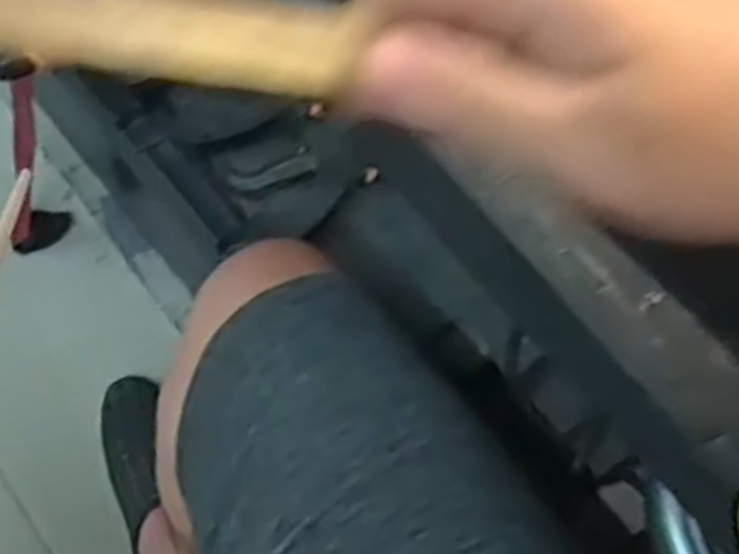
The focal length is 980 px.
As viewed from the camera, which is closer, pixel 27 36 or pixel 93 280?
pixel 27 36

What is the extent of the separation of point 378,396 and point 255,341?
0.07m

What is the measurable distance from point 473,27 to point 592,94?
0.04m

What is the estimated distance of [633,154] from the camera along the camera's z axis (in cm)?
25.5

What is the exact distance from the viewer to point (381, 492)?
0.54 metres

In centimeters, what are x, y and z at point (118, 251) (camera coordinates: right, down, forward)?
(-29.9, -2.9, 114.5)

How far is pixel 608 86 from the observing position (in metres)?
0.25

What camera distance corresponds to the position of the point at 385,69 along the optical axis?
275 millimetres

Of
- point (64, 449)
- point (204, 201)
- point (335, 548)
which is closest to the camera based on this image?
point (335, 548)

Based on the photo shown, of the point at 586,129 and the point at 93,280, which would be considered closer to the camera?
the point at 586,129

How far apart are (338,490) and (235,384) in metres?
0.08

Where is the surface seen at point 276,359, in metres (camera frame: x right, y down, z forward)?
(-0.054, 0.047, 0.568)

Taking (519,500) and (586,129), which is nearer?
(586,129)

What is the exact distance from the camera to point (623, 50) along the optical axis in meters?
0.25

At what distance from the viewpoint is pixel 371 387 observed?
22.31 inches

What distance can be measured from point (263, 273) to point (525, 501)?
205 millimetres

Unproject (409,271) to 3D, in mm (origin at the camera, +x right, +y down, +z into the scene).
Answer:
(26, -5, 774)

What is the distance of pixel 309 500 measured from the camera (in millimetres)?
536

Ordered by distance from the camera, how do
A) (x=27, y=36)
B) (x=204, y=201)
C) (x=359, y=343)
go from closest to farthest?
(x=27, y=36) → (x=359, y=343) → (x=204, y=201)

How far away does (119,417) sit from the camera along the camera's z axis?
40.90 inches

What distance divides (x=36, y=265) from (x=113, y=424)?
8.27 inches

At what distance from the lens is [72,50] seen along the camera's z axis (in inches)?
10.04

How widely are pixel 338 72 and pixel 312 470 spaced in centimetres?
30.8
